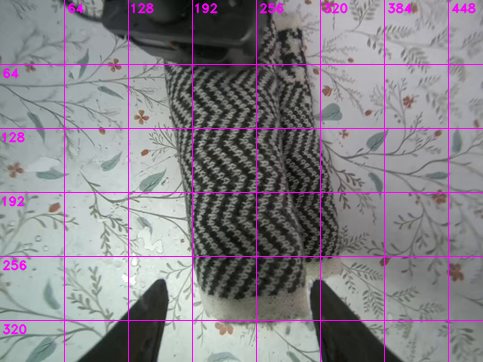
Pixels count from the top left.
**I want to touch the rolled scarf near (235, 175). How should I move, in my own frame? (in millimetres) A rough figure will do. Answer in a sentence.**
4 mm left, 29 mm up and 58 mm forward to get there.

